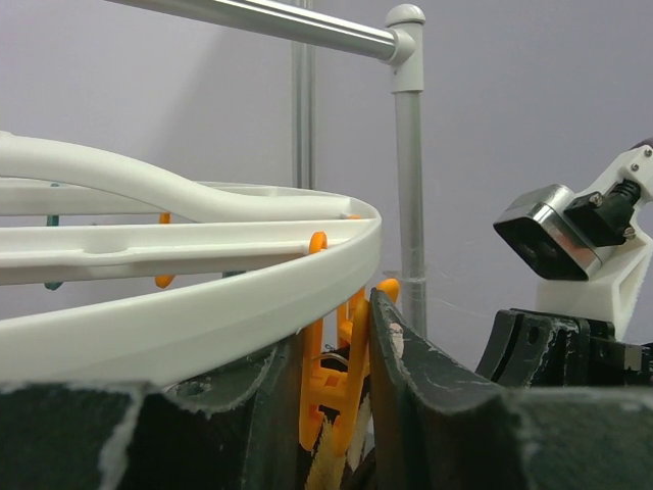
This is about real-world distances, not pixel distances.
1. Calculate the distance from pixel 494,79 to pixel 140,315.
24.9 inches
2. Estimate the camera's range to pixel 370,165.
28.6 inches
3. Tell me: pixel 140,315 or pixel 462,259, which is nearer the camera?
Pixel 140,315
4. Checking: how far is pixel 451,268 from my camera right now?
26.3 inches
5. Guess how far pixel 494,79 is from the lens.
23.5 inches
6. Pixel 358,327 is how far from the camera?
5.4 inches
